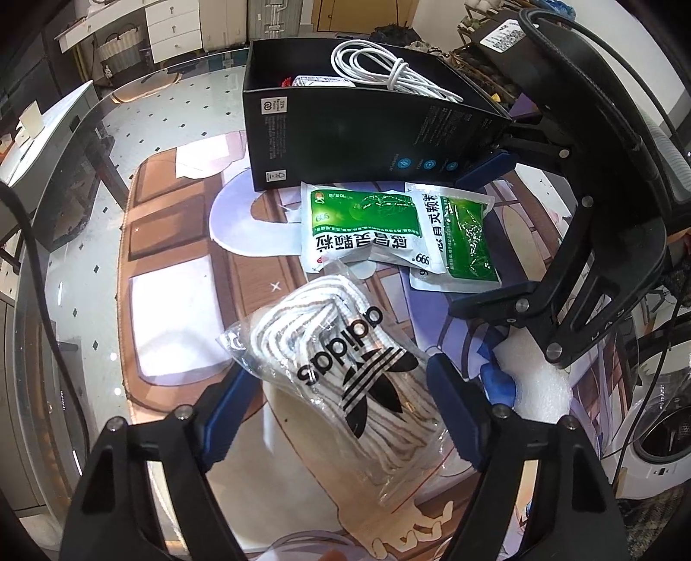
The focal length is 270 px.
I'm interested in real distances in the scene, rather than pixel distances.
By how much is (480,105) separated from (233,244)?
0.676ft

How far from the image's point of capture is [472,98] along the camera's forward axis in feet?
0.51

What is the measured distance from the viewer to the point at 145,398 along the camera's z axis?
101 mm

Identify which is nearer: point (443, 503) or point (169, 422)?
point (169, 422)

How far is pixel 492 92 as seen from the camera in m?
0.73

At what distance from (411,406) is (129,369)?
0.492ft

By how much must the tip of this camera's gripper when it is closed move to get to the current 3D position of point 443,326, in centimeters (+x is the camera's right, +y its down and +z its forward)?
(5.8, -1.2, 1.4)

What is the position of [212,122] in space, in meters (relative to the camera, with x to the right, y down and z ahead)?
(-0.505, -0.633, 0.786)

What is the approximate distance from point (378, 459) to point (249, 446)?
0.06 m

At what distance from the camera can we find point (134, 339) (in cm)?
11.1

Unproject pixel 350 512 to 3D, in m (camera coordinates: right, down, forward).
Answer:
(0.003, 0.114, 0.097)

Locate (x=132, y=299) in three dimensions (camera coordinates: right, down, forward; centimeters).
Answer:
(-12.4, 0.7, 11.9)

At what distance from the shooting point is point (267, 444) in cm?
10.6

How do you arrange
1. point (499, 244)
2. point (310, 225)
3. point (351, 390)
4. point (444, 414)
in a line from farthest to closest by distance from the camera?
point (499, 244), point (310, 225), point (351, 390), point (444, 414)

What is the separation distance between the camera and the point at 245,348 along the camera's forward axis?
0.12 meters

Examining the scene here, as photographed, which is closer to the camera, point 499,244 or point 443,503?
point 443,503

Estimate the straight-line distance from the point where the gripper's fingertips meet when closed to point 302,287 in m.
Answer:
0.04

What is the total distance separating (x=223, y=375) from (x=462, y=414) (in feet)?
0.35

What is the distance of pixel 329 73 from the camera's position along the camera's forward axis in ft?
0.59

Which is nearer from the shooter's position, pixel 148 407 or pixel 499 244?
pixel 148 407

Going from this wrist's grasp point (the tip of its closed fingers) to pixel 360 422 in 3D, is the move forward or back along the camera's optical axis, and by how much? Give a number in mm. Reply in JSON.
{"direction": "back", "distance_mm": 22}

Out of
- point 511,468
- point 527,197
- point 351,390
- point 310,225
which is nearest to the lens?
point 511,468

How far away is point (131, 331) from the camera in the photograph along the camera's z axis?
112mm

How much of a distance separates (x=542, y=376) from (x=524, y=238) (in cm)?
12.4

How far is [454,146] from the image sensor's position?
0.510ft

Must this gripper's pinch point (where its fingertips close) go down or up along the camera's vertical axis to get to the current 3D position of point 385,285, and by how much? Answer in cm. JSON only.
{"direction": "up", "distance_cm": 3.6}
